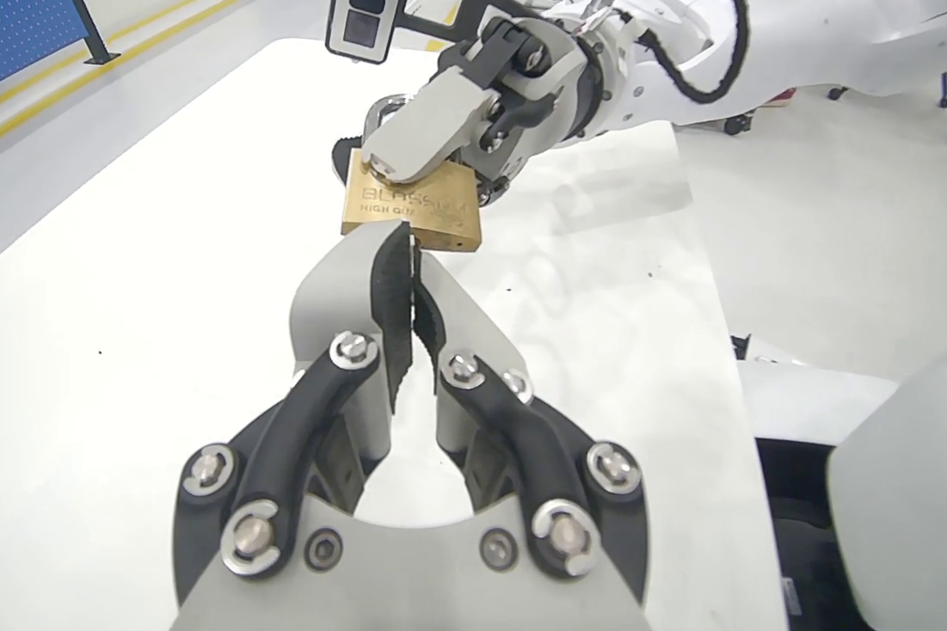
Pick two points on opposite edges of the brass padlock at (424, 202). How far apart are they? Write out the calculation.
Actual size ≈ 4.4 cm
Endpoints: (345, 192), (479, 210)
Size in the image = √((479 - 345)² + (210 - 192)²) = 135 px
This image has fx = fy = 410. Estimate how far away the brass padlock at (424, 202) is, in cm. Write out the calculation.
Distance = focal length · actual size / size in the image = 410 · 4.4 / 135 = 13.4 cm
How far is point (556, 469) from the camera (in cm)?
6.9
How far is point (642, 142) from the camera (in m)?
0.464
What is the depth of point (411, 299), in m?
0.123
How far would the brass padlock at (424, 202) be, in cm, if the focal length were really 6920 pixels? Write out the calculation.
Distance = focal length · actual size / size in the image = 6920 · 4.4 / 135 = 225.5 cm
